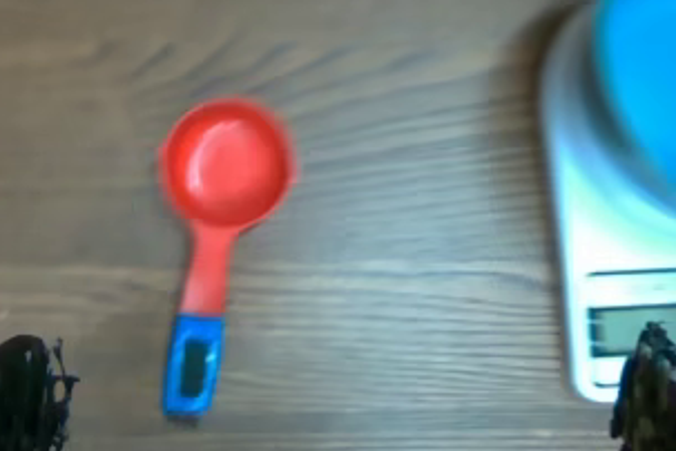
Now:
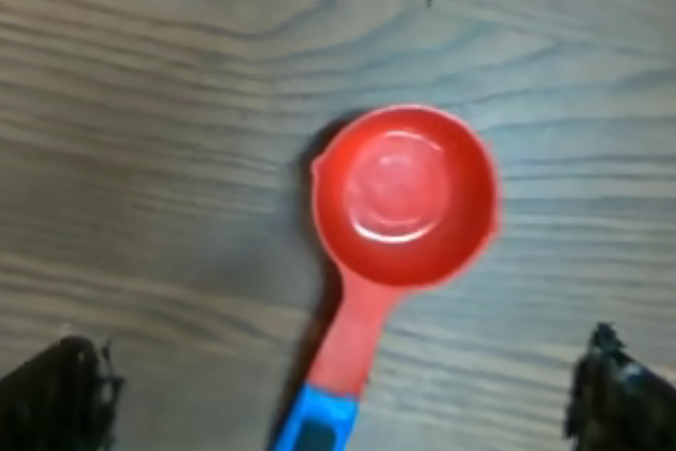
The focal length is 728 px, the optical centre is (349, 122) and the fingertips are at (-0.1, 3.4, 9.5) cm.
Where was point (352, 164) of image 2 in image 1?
[190, 152]
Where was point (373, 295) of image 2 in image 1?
[217, 238]
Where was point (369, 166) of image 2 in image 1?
[202, 151]
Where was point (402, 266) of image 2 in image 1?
[234, 212]
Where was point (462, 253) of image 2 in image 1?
[275, 194]
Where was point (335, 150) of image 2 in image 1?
[171, 140]
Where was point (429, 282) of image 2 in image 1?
[255, 219]
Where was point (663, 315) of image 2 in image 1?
[451, 225]
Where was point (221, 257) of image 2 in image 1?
[110, 240]
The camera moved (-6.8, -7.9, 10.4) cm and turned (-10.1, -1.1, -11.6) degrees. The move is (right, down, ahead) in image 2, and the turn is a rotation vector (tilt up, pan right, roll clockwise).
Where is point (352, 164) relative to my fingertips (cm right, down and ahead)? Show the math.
In image 1: (190, 152)
Lens distortion: small
Corrected for the turn = (190, 152) rotated by (10.1, 1.1, 11.6) degrees = (213, -8)
Disparity in y = -8 - 164 = -172 px
Pixels from centre = -8 - 122 = -130 px
Depth = (focal length * move down - pixels from centre * move ahead) / disparity = (728 * (-7.9) - (-130) * 10.4) / (-172) = (-5751.2 - (-1352)) / (-172) = -4399.2 / (-172) = 25.6 cm
Right of the camera = (x - centre x) * depth / focal length = (352 - 349) * 25.6 / 728 = 0.1 cm
Down from the camera = (y - centre y) * depth / focal length = (164 - 122) * 25.6 / 728 = 1.5 cm
Offset = (right, down, depth) - fingertips = (0.1, 1.5, 25.6) - (-0.1, 3.4, 9.5) = (0.2, -1.9, 16.1) cm
Is that point where the fingertips would close? no
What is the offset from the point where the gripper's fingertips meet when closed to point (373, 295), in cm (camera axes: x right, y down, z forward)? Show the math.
In image 1: (217, 238)
Lens distortion: small
Corrected for the turn = (217, 238) rotated by (10.1, 1.1, 11.6) degrees = (225, 82)
Disparity in y = 82 - 295 = -213 px
Pixels from centre = 82 - 122 = -40 px
Depth = (focal length * move down - pixels from centre * move ahead) / disparity = (728 * (-7.9) - (-40) * 10.4) / (-213) = (-5751.2 - (-416)) / (-213) = -5335.2 / (-213) = 25.0 cm
Right of the camera = (x - centre x) * depth / focal length = (373 - 349) * 25.0 / 728 = 0.8 cm
Down from the camera = (y - centre y) * depth / focal length = (295 - 122) * 25.0 / 728 = 5.9 cm
Offset = (right, down, depth) - fingertips = (0.8, 5.9, 25.0) - (-0.1, 3.4, 9.5) = (0.9, 2.5, 15.5) cm
Is that point where the fingertips would close? no
